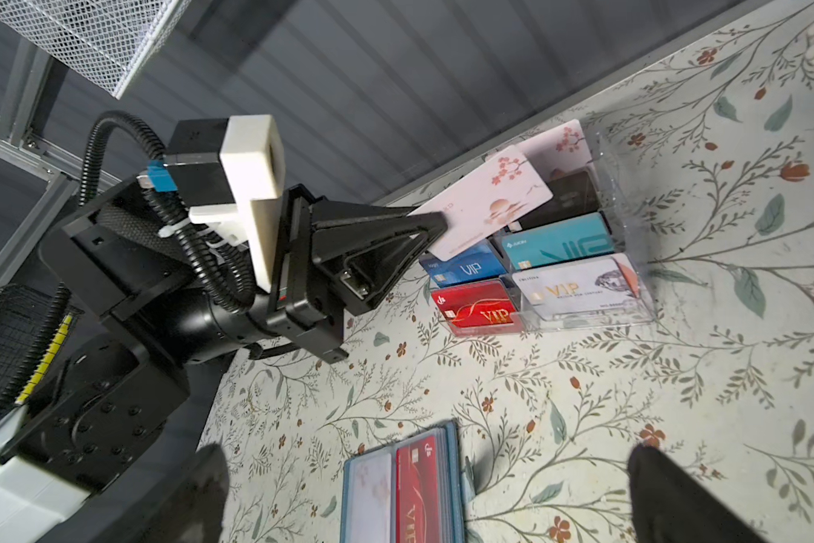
If the robot picked up the red card at (417, 460) and set it down at the pink-white VIP card at (502, 190), would the object move farther from the camera or closer to the camera?
A) closer
B) farther
Answer: A)
Which way, left or right, should the red card at (417, 460) be dragged across the image to reach the pink card at (558, 155)?
A) left
B) right
Answer: B)
The pink-white VIP card at (502, 190) left of gripper?
A) No
B) Yes
Answer: A)
When the pink-white VIP card at (502, 190) is moved to the red card at (417, 460), is the motion up or down in the image?
A) down
B) up
Answer: A)
